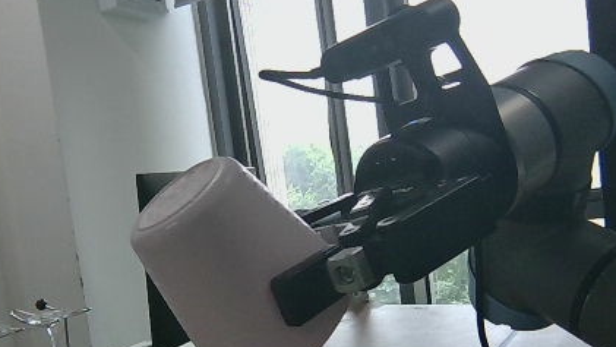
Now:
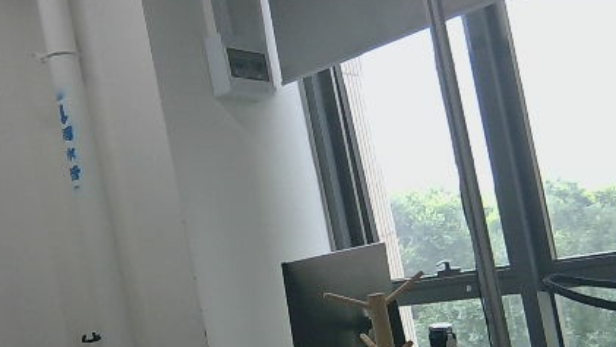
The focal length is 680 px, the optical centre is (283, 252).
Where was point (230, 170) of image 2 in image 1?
[112, 91]
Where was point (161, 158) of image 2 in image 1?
[36, 71]
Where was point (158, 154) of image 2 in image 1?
[33, 66]
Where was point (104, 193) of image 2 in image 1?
out of view
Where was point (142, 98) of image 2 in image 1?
[18, 4]
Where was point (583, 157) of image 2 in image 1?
hidden
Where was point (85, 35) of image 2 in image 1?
out of view
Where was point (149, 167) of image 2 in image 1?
[24, 80]
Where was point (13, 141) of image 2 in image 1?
out of view
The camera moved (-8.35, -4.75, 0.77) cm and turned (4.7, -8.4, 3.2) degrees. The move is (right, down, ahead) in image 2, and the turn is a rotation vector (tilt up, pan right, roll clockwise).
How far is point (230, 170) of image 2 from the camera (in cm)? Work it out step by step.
Same point in image 1: (112, 91)
Lens distortion: small
With the camera's turn undone = (112, 91) rotated by (-4.7, 8.4, -3.2) degrees = (210, 159)
Shift in x = 210 - 230 = -20 px
Pixels from centre = 210 - 283 = -73 px
Depth = (focal length * move right - pixels from centre * move ahead) / shift = (680 * (-8.35) - (-73) * 0.77) / (-20) = (-5678 - (-56.21)) / (-20) = -5621.79 / (-20) = 281.1 cm
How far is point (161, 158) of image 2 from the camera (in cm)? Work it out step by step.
Same point in image 1: (36, 71)
Lens distortion: small
With the camera's turn undone = (36, 71) rotated by (-4.7, 8.4, -3.2) degrees = (140, 146)
Shift in x = 140 - 161 = -21 px
Pixels from centre = 140 - 283 = -143 px
Depth = (focal length * move right - pixels from centre * move ahead) / shift = (680 * (-8.35) - (-143) * 0.77) / (-21) = (-5678 - (-110.11)) / (-21) = -5567.89 / (-21) = 265.1 cm
